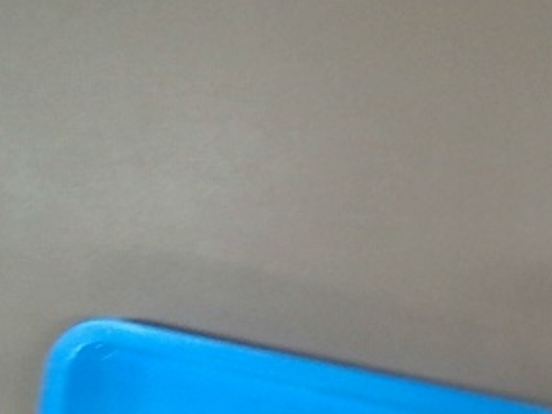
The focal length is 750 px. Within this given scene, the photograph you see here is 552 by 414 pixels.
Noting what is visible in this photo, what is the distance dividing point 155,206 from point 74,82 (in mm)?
90

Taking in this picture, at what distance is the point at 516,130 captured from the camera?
457mm

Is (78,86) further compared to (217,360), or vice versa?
(78,86)

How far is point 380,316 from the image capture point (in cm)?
46.3

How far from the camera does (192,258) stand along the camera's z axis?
48.2 centimetres

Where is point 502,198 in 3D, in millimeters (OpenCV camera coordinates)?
(140, -6, 456)

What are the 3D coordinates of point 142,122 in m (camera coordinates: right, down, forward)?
(-0.080, -0.050, 0.490)

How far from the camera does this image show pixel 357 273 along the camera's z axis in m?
0.467

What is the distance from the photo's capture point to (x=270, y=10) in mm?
482

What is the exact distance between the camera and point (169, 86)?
1.605 ft

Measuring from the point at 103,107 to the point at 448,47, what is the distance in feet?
0.706

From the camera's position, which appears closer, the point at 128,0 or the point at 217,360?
the point at 217,360

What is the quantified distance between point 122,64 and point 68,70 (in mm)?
34

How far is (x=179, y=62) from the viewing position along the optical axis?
0.489 metres

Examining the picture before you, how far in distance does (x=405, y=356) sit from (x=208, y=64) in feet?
0.714

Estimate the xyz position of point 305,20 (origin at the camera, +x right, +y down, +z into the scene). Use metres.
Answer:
(0.020, -0.112, 0.479)

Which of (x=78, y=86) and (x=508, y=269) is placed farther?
(x=78, y=86)

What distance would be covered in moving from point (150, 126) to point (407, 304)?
0.636 ft

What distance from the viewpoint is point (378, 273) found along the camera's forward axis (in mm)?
465

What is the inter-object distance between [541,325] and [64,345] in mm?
293

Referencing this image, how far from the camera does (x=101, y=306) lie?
0.489m
